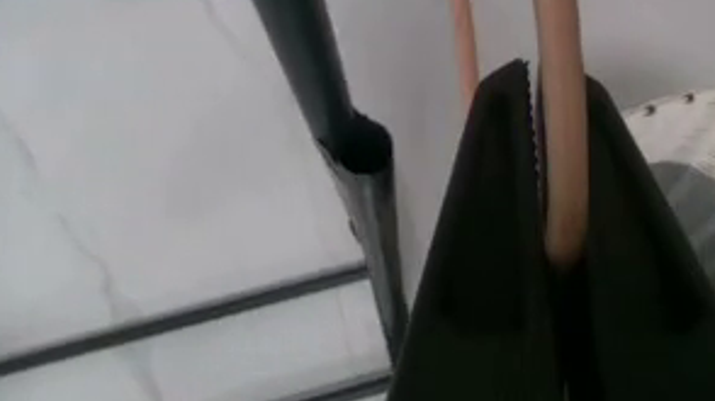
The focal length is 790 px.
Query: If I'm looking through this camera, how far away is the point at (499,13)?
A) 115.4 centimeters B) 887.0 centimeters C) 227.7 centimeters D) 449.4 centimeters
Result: A
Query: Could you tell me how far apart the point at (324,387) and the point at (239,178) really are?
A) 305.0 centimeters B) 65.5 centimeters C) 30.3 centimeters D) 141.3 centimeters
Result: C
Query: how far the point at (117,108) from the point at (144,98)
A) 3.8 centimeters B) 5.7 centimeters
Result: A
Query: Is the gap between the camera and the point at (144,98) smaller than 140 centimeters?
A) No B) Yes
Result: B
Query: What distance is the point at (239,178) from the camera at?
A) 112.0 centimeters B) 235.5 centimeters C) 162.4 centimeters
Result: A
